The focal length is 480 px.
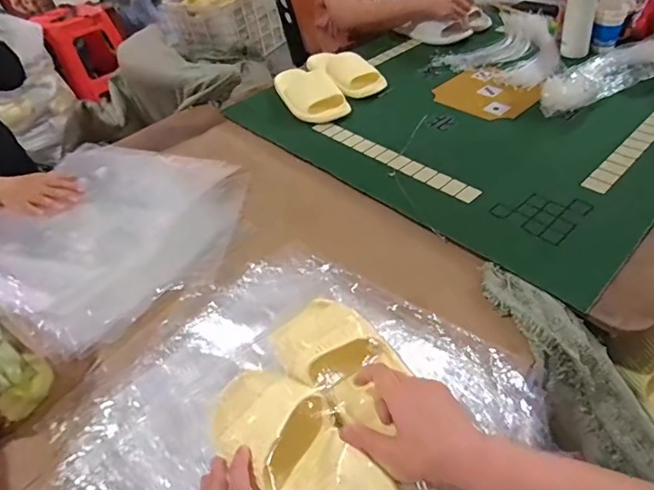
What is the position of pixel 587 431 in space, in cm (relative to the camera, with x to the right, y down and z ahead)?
(31.8, 22.5, 56.9)

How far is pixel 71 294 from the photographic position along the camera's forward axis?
709 mm

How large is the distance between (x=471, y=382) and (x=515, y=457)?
116mm

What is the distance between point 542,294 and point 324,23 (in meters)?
1.17

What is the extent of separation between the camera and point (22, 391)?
59.3cm

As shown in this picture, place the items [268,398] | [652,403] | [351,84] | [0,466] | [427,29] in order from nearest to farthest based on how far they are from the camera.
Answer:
[268,398], [0,466], [652,403], [351,84], [427,29]

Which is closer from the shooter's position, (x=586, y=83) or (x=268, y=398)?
(x=268, y=398)

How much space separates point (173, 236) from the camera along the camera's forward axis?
784 mm

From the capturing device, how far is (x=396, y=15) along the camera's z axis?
122.8 cm

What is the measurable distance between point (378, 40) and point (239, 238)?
0.84m

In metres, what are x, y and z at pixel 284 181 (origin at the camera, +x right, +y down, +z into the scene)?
(-0.074, -0.119, 0.876)

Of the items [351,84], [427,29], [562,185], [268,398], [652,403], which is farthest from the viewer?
[427,29]

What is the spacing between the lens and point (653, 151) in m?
0.75

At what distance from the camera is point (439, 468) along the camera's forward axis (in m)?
0.44

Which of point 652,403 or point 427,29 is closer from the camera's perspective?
point 652,403

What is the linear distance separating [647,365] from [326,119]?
0.72 meters

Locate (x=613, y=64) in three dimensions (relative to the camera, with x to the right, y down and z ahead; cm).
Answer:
(64.2, -40.4, 96.4)

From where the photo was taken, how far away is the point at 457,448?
43.2 cm

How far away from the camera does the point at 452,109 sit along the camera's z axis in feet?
3.16

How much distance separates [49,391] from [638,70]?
3.963ft

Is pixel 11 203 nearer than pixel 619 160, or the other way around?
pixel 619 160

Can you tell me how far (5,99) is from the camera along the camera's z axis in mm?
2292

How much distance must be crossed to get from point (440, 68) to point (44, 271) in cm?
90.7
